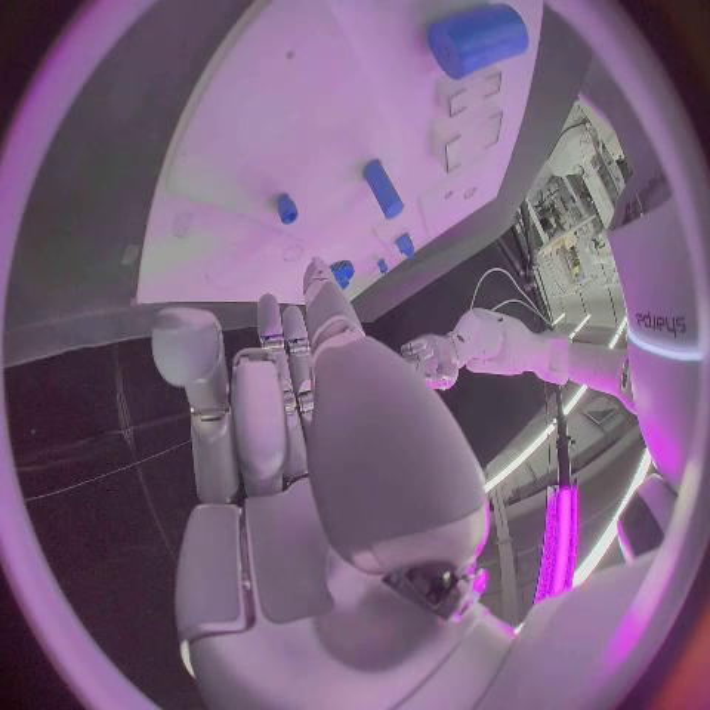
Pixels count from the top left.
more distant: the spot at pixel (337, 256) or the spot at pixel (451, 243) = The spot at pixel (451, 243)
farther item, the spot at pixel (493, 417) vs the spot at pixel (184, 207) = The spot at pixel (493, 417)
sensor-to-spot at pixel (340, 147) distance = 4.7 inches
